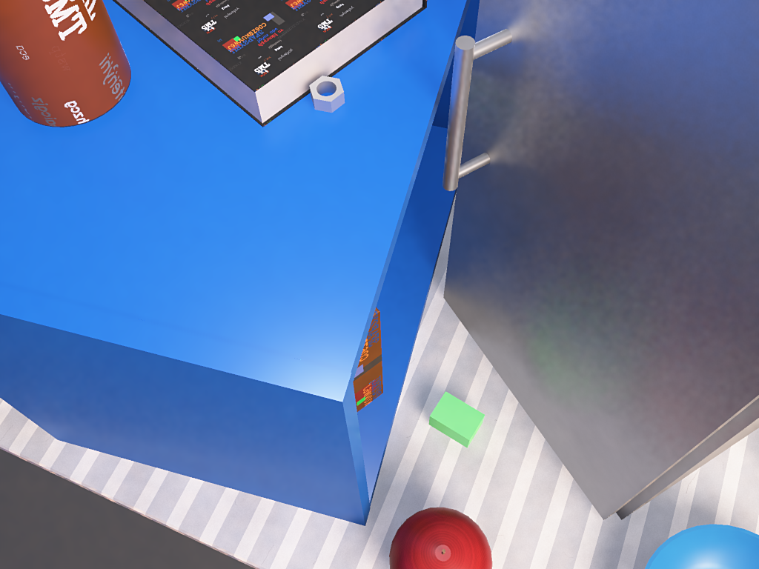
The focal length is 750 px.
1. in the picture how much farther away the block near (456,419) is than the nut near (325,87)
About 21.2 cm further away.
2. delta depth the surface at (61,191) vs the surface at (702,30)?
Roughly 14.2 cm farther from the camera.
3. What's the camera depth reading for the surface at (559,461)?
68.5 cm, roughly.
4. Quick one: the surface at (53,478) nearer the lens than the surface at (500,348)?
No.
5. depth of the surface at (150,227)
I'd say 42.7 cm.
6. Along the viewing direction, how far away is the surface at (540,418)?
I'd estimate 67.7 cm.
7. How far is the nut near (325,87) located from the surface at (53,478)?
Just about 112.4 cm.
